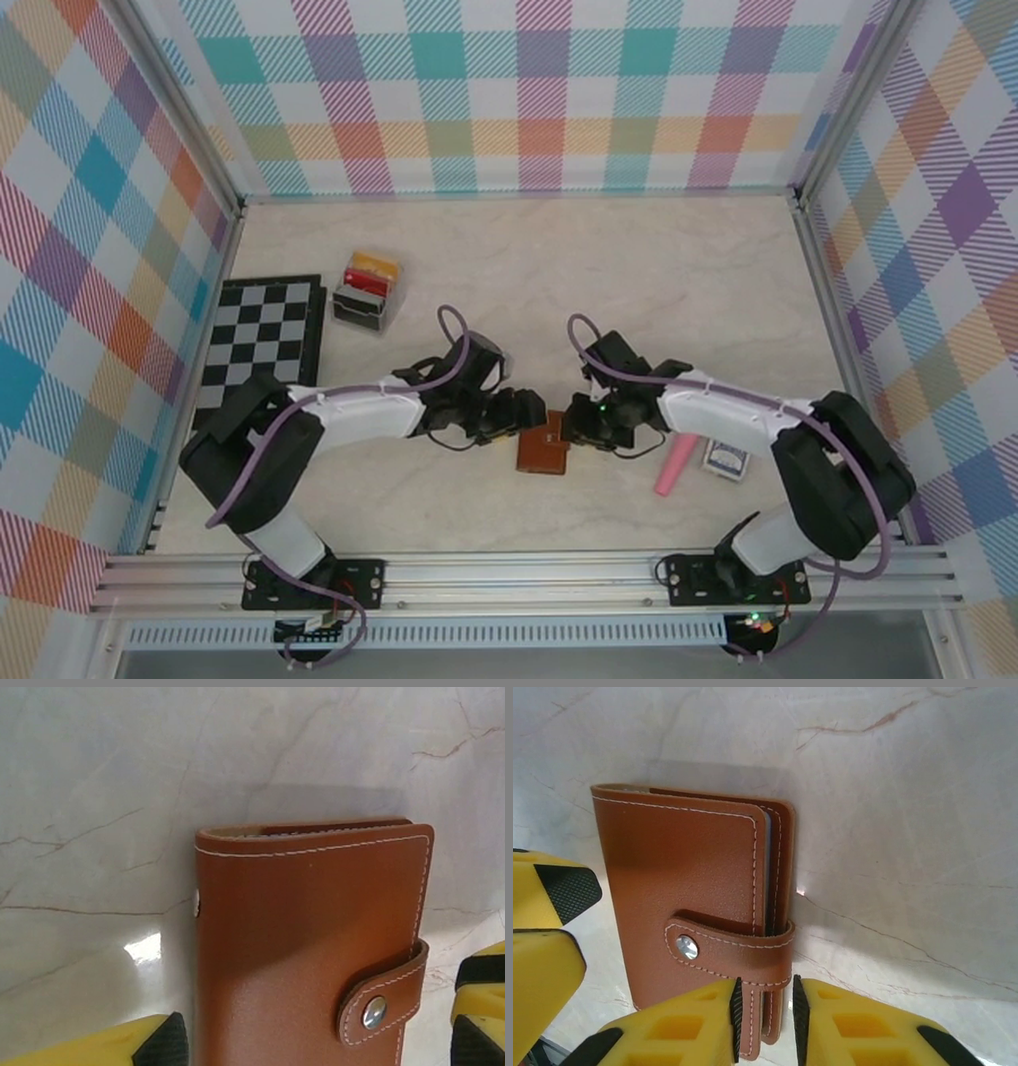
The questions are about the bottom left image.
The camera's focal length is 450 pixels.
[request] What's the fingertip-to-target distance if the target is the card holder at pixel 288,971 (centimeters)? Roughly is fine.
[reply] 2 centimeters
